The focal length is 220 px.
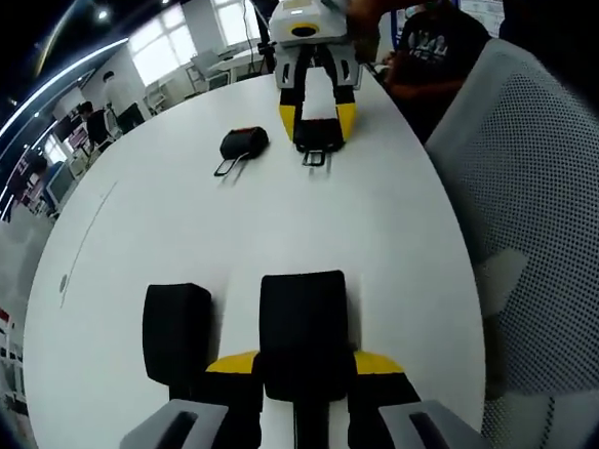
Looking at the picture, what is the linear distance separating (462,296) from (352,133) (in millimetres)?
215

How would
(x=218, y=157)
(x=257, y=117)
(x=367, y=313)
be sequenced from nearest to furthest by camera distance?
(x=367, y=313)
(x=218, y=157)
(x=257, y=117)

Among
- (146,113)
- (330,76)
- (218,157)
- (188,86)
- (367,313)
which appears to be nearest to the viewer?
(367,313)

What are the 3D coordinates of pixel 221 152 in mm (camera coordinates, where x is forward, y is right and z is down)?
(248, -97, -91)

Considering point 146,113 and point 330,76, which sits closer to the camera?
point 330,76

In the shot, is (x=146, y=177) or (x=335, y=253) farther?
(x=146, y=177)

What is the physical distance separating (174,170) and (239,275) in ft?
0.70

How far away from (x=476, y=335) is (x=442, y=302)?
4.1 cm

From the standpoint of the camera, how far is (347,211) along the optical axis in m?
0.18

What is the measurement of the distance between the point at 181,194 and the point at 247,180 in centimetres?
9.0

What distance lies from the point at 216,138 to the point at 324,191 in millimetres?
208

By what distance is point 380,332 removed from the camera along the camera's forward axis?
0.12m

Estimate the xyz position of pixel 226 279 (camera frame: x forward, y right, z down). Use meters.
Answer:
(0.160, -0.058, 0.042)

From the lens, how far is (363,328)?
124mm

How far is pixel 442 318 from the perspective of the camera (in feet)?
0.38

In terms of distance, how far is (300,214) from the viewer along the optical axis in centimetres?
18.6

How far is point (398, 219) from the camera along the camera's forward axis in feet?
0.55

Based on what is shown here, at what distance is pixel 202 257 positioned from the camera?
176mm

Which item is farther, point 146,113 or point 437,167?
point 146,113

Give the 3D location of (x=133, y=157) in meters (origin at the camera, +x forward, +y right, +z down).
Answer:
(0.366, -0.368, -0.161)

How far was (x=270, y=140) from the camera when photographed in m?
0.26

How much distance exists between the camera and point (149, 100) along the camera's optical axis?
2682 mm

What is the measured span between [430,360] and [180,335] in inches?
6.48
